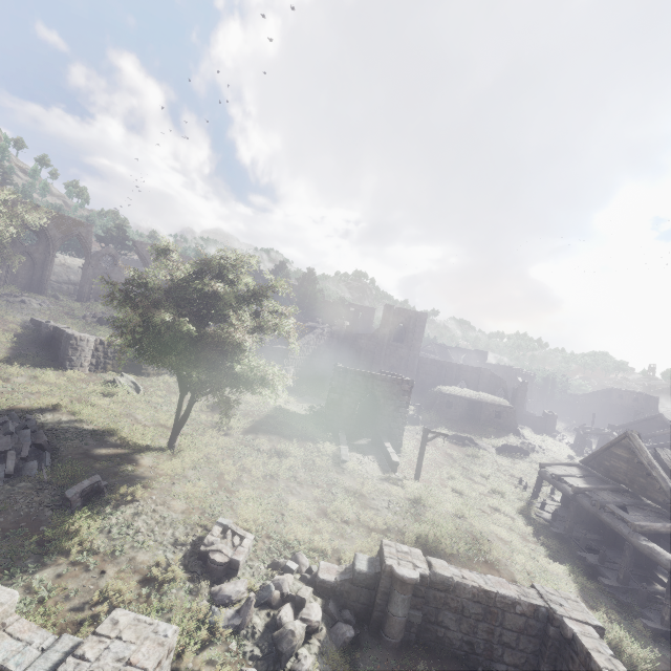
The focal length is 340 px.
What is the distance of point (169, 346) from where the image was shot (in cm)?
1383

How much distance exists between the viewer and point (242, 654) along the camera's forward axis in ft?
25.7

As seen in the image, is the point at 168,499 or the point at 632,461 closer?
the point at 168,499

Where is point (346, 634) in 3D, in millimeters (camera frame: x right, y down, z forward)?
(285, 7744, 8680)

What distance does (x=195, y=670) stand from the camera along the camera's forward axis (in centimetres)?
728

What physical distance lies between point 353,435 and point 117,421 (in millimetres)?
15023

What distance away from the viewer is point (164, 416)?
19453 millimetres

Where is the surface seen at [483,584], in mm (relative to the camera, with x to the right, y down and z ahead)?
(4315, 7242, 9758)

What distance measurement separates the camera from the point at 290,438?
67.4ft

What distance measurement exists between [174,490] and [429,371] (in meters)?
38.1

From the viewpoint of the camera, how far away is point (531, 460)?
30781 mm

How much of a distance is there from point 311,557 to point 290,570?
1.33 m

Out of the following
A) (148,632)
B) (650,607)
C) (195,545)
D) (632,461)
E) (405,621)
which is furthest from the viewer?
(632,461)

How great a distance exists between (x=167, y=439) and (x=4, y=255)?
70.1ft

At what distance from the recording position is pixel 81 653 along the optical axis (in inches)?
213

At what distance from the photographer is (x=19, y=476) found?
11352mm

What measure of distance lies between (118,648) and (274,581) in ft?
16.1

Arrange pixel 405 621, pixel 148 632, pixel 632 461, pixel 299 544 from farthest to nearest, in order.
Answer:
pixel 632 461 > pixel 299 544 > pixel 405 621 > pixel 148 632

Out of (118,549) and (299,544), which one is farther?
(299,544)

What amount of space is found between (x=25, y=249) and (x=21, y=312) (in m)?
13.2

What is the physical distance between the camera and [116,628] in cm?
596

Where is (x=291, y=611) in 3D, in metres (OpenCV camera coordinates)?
(-1.14, 7.25, 8.80)

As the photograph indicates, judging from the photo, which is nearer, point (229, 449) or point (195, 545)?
point (195, 545)
